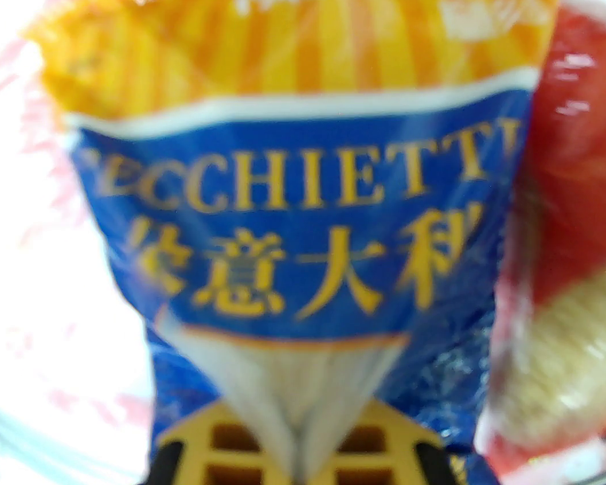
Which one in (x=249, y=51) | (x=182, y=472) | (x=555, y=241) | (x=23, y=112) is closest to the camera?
(x=182, y=472)

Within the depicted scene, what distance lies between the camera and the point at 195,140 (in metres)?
0.129

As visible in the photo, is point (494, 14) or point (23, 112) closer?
point (494, 14)

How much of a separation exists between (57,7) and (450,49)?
0.200 m

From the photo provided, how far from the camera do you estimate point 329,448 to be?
2.49 inches

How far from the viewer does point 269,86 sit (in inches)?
5.15

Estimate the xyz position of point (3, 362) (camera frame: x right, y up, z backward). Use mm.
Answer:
(-216, -92, -196)

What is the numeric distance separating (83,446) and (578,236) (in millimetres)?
301

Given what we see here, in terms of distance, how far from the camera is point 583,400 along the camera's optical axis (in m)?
0.118

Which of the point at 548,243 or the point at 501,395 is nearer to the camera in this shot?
the point at 548,243

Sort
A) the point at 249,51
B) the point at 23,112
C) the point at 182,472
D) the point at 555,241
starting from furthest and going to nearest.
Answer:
the point at 23,112 > the point at 249,51 > the point at 555,241 > the point at 182,472

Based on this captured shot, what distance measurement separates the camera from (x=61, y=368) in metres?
0.186

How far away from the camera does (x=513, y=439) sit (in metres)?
0.133

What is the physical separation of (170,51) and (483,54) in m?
0.128

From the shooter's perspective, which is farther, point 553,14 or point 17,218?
point 17,218

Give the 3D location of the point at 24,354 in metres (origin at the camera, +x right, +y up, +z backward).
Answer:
(-0.182, -0.078, -0.190)

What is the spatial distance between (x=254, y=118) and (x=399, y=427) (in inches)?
4.19

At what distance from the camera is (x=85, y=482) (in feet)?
0.702

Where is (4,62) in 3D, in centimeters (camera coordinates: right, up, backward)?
(-17.9, 10.3, -15.1)

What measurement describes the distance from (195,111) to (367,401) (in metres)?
0.114

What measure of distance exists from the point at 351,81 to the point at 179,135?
6.5 centimetres

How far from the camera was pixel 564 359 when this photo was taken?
115 millimetres

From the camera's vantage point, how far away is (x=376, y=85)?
0.409 feet
